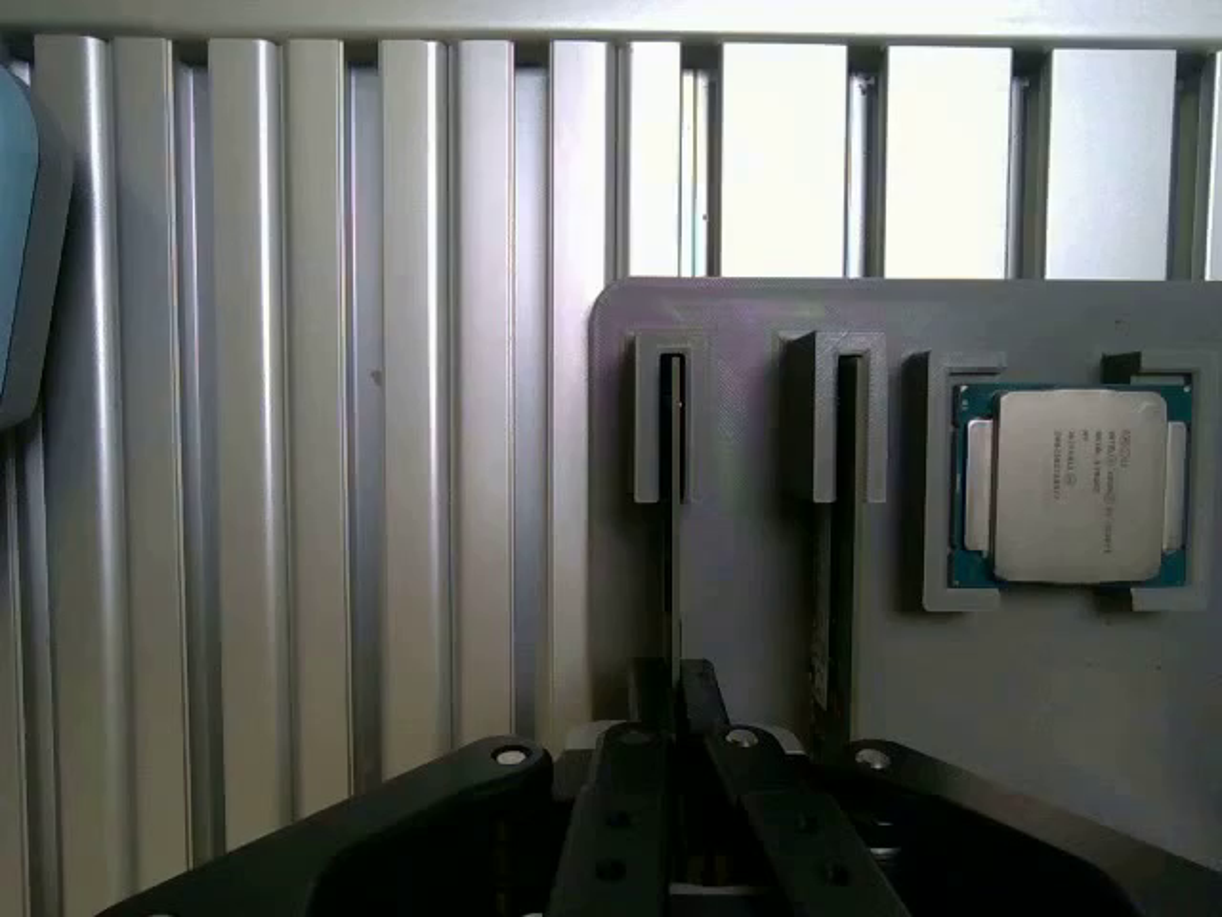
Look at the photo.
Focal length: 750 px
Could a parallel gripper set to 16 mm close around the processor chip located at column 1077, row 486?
no
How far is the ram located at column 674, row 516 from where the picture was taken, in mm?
It's about 153 mm away.
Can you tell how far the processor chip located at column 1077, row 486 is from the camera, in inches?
Roughly 6.3 in.
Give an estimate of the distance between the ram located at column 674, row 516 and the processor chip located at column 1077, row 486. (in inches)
Around 3.5 in, point to point.
